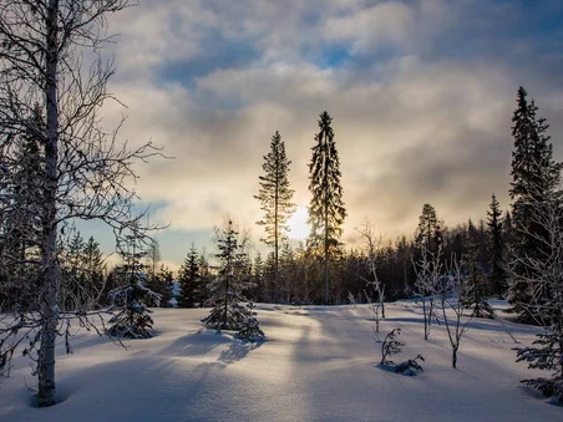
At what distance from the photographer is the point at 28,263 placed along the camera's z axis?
4867 mm

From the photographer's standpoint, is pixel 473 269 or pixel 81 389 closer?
pixel 81 389

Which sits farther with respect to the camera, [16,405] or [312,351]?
[312,351]

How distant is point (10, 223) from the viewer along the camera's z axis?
179 inches

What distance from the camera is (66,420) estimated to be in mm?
4570

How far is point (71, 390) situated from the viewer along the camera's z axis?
5.51 meters

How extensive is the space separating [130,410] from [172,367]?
69.5 inches

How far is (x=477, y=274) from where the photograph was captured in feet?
101

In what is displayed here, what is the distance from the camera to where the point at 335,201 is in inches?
1190

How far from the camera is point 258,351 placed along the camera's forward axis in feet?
33.6

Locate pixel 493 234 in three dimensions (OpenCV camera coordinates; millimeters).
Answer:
(20388, 2370, 35552)

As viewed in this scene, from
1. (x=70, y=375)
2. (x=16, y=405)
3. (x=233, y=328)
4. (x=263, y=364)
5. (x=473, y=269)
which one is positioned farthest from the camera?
(x=473, y=269)

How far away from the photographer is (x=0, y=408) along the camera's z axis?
472 centimetres

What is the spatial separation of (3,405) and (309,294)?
5551 centimetres

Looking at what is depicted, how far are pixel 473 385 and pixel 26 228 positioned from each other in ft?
28.6

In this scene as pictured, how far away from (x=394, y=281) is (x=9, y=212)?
65.5m

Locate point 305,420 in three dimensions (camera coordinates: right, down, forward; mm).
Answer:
(340, 3035, 5067)

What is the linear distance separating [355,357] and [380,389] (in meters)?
3.44

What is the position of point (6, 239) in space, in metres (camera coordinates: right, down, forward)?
(-3.64, 0.39, 4.45)

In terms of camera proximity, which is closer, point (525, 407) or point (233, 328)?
point (525, 407)

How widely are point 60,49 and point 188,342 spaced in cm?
852

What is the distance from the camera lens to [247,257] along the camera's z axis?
50.1 ft

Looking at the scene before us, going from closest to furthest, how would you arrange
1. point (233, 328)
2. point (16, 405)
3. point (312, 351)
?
point (16, 405), point (312, 351), point (233, 328)
